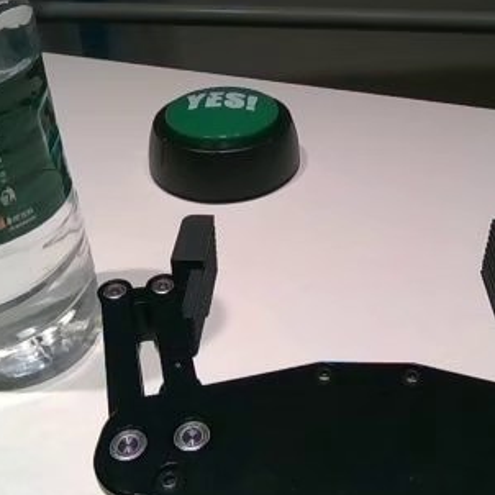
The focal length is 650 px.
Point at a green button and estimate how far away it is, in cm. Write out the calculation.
Position in the image: (225, 145)
Opposite edges: (149, 145), (299, 145)
Apparent span = 299 − 149 = 150 px
Physical span ≈ 8.3 cm
Depth = focal length × physical span ÷ apparent span = 650 × 8.3 ÷ 150 = 36.0 cm
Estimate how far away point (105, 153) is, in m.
0.395
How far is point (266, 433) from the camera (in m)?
0.103
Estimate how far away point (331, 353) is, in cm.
26.0
